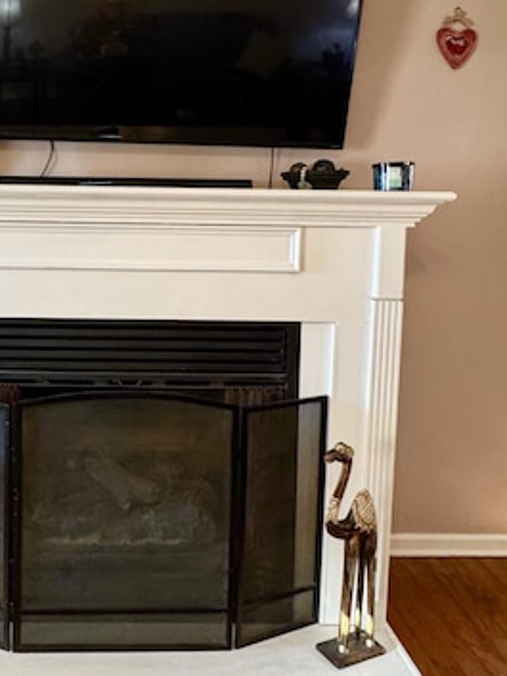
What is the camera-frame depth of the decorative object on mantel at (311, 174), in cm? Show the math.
Opposite edges: (281, 174), (349, 174)
Physical size parallel to the image plane ≈ 19.4 cm
Size in the image = 349 − 281 = 68 px
Focal length ≈ 880 px
Depth = focal length × physical size / size in the image = 880 × 19.4 / 68 = 251.1 cm
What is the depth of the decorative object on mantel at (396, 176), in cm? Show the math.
Opposite edges: (372, 175), (414, 175)
Physical size parallel to the image plane ≈ 11.1 cm
Size in the image = 414 − 372 = 42 px
Depth = focal length × physical size / size in the image = 880 × 11.1 / 42 = 232.6 cm
